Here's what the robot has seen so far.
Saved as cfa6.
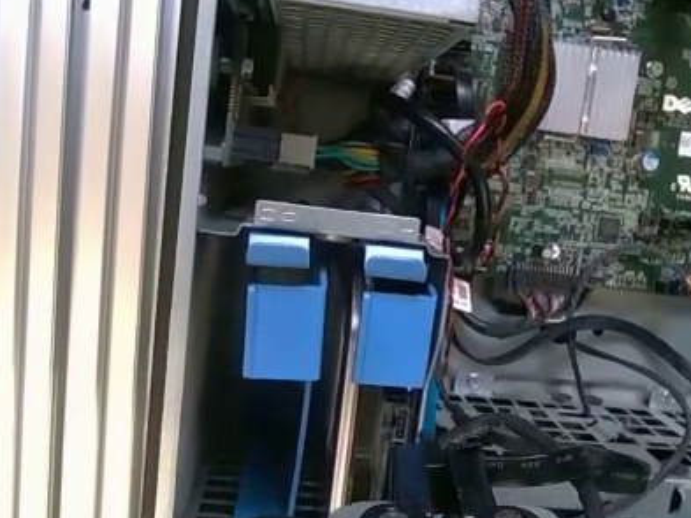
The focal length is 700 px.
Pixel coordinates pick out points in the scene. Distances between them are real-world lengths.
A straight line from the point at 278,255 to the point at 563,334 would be 0.192 m long.
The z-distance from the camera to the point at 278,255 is 0.181 m.
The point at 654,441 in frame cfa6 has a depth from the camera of 0.305 m.
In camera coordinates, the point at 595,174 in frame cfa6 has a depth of 0.326 m.
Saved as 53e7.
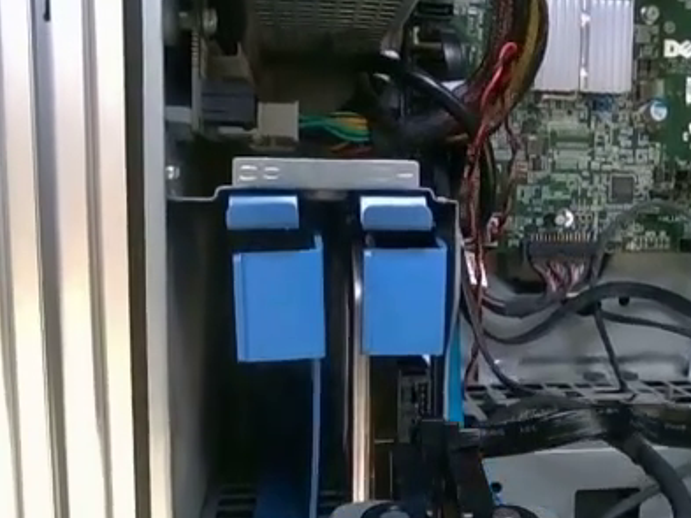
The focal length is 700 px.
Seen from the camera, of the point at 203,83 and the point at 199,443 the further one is the point at 199,443.
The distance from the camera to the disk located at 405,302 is 0.169 m.
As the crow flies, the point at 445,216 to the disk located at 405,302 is 0.023 m.
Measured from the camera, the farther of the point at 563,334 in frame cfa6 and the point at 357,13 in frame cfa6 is the point at 563,334 in frame cfa6.
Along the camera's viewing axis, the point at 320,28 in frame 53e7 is 0.243 m out.
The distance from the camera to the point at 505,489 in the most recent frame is 0.233 m.
